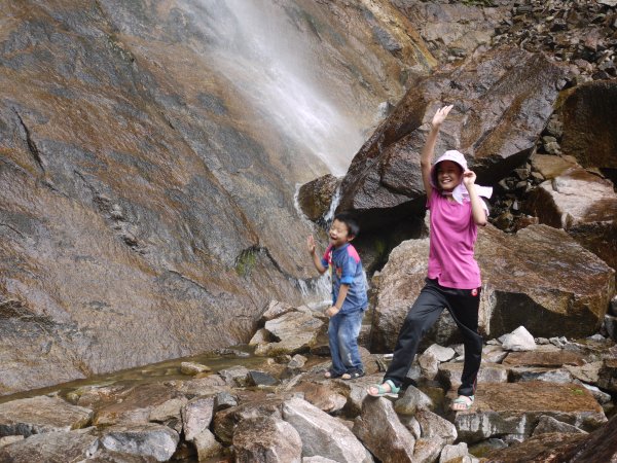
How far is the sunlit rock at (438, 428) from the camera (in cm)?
407.0
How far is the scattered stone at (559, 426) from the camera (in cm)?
409.0
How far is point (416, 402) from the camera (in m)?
4.43
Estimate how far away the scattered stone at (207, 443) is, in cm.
435.9
